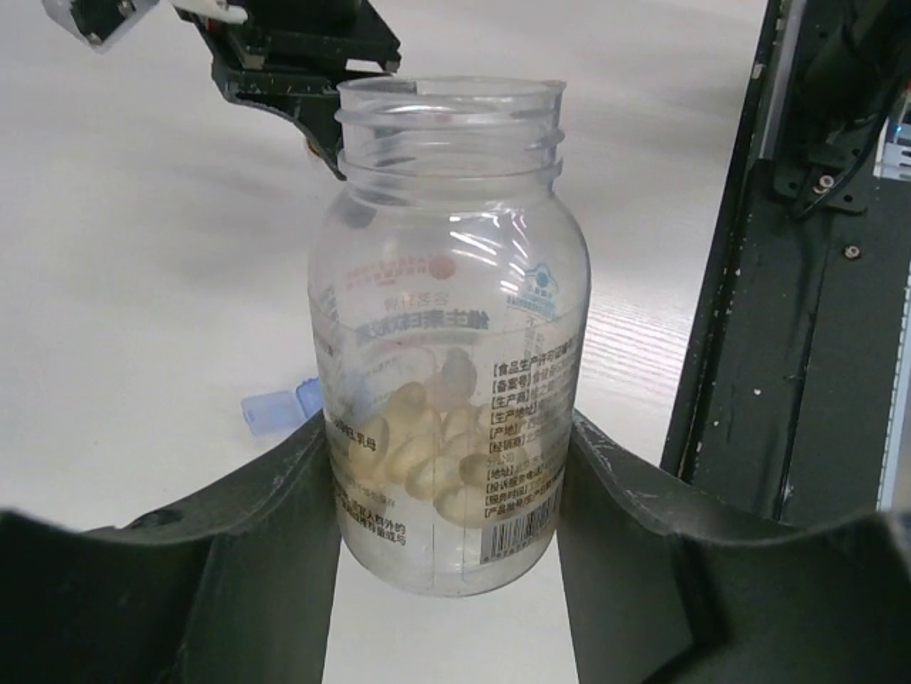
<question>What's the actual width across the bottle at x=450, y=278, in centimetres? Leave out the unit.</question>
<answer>4.9</answer>
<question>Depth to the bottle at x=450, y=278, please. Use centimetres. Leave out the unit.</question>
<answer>8.8</answer>
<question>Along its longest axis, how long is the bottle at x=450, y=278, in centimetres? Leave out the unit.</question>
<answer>9.6</answer>
